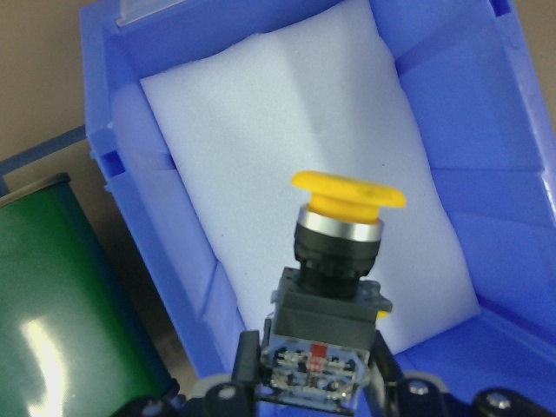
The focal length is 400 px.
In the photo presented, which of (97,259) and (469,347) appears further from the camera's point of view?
(469,347)

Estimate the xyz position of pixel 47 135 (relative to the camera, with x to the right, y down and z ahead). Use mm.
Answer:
(-174, -54, 302)

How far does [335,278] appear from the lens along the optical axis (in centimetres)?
13.6

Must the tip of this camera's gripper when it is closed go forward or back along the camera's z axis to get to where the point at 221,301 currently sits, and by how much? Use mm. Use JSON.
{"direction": "forward", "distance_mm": 83}

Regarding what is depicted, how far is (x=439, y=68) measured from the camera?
243 millimetres

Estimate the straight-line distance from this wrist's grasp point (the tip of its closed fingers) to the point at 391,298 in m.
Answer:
0.165

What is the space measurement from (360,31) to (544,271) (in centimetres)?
19.6

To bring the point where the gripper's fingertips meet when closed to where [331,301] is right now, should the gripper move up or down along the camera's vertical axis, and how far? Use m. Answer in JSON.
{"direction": "up", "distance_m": 0.027}

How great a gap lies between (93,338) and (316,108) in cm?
21.2

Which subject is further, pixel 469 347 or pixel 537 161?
pixel 469 347

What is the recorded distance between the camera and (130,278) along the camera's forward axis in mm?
312

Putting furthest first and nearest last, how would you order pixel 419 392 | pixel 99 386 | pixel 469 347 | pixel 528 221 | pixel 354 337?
pixel 469 347
pixel 99 386
pixel 528 221
pixel 354 337
pixel 419 392

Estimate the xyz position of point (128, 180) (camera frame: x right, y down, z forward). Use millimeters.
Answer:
(-67, -12, 178)

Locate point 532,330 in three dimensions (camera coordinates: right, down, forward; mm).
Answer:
(166, 80, 264)

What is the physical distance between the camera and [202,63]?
0.918 feet

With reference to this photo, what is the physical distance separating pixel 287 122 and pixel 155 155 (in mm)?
98

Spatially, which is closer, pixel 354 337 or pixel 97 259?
pixel 354 337

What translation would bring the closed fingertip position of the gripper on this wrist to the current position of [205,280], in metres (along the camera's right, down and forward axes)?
(-0.054, -0.017, 0.071)

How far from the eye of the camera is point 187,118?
28.1 centimetres

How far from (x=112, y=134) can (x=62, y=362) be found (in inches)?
6.24

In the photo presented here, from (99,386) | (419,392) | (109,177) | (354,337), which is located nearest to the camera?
(419,392)

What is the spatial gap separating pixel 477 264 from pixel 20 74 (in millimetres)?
364

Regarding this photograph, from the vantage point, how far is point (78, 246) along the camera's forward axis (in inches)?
9.67

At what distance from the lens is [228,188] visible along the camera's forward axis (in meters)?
0.288

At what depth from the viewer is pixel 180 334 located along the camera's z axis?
0.186m

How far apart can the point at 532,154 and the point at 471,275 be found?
14.2cm

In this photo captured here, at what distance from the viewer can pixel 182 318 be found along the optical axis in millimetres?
185
